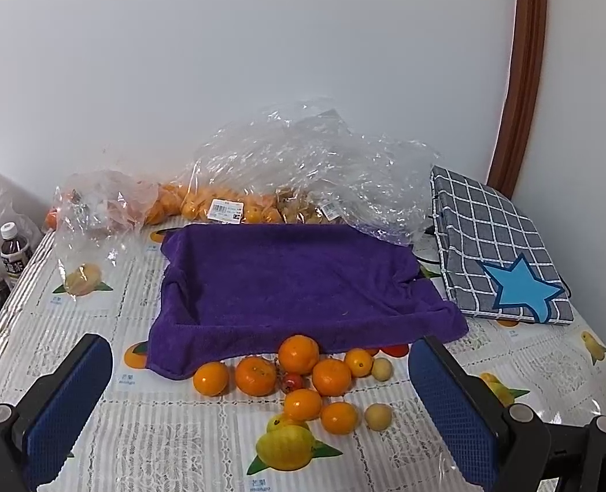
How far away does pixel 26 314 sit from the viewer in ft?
1.160

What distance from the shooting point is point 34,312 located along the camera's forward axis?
14.13 inches

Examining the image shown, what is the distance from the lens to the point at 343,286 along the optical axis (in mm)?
489

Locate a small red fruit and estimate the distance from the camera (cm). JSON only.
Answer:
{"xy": [292, 381], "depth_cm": 33.2}

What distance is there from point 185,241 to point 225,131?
210 millimetres

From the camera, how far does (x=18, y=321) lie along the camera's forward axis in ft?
1.112

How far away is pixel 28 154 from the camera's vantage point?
544 mm

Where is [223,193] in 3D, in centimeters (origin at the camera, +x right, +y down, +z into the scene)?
(-13.7, -9.1, 60.1)

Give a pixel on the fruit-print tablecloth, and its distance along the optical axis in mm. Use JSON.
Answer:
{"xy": [174, 458], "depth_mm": 257}

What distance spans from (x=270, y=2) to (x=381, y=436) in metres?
0.655

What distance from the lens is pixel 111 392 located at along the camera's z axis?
0.299 m

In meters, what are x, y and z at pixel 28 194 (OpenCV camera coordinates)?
(-0.582, -0.109, 0.587)

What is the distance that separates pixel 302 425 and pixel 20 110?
72.2cm

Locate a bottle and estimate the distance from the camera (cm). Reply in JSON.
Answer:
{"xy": [14, 248], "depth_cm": 45.0}

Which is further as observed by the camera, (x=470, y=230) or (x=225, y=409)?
(x=470, y=230)

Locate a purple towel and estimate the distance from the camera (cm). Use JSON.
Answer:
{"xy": [296, 285], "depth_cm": 47.7}

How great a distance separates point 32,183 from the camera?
578mm

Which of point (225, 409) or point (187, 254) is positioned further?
point (187, 254)

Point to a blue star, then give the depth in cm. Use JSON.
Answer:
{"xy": [523, 285], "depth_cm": 49.9}

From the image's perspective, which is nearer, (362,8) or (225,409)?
(225,409)

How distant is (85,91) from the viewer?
51.7 centimetres

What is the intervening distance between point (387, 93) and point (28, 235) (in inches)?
30.13
